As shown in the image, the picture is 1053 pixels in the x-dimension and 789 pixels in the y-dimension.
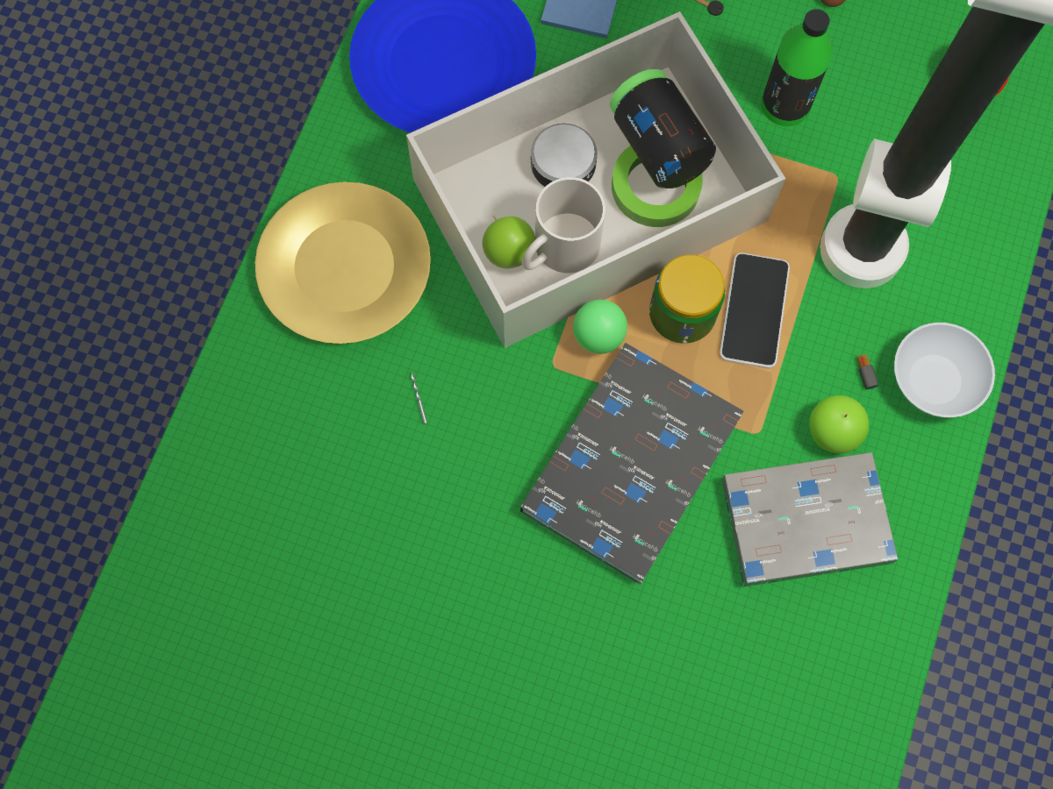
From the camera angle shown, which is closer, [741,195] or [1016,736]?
[741,195]

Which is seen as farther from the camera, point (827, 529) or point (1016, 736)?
point (1016, 736)

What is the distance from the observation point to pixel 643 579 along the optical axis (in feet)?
5.28

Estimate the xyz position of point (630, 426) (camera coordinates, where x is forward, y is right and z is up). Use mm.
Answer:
(1643, 125, -39)

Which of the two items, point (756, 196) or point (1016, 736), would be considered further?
point (1016, 736)

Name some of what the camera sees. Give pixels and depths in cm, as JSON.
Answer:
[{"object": "plug", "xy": [867, 373], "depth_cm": 167.7}, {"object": "plate", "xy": [342, 262], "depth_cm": 172.8}]

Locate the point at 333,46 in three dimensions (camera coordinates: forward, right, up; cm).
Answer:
(279.0, -39.4, 71.3)

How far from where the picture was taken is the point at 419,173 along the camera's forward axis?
169.7 centimetres

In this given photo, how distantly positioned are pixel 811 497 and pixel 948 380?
0.24 meters

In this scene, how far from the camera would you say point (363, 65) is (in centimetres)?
180.1

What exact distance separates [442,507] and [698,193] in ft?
1.69

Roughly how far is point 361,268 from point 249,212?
1026mm

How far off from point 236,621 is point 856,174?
964 mm

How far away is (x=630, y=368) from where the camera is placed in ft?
5.46

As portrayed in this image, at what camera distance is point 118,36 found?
2793 mm

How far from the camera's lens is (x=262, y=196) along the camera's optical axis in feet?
8.81

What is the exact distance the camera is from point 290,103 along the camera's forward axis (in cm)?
274.9

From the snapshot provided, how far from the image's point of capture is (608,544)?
5.244 ft
